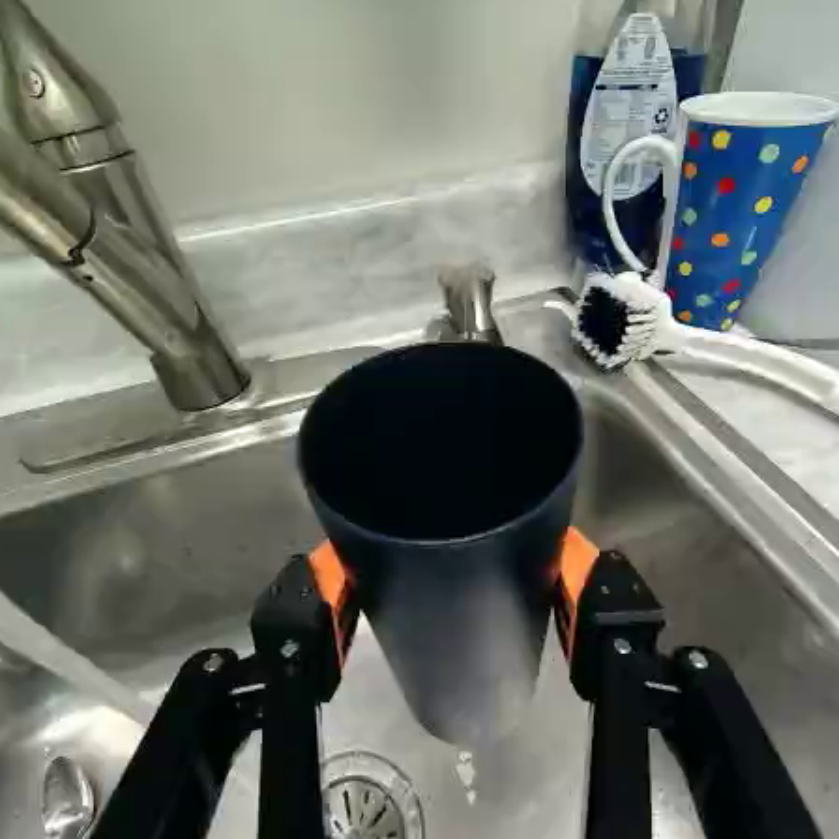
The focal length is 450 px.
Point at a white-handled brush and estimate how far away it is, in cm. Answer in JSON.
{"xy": [635, 313], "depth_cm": 29.3}
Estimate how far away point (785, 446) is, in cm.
26.6
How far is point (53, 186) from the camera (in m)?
0.163
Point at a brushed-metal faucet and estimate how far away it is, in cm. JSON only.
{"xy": [87, 216], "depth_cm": 17.9}
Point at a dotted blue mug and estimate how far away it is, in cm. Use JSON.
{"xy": [740, 163], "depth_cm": 25.5}
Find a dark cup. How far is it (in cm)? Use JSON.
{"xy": [441, 450], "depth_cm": 14.4}
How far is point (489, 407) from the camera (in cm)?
13.3
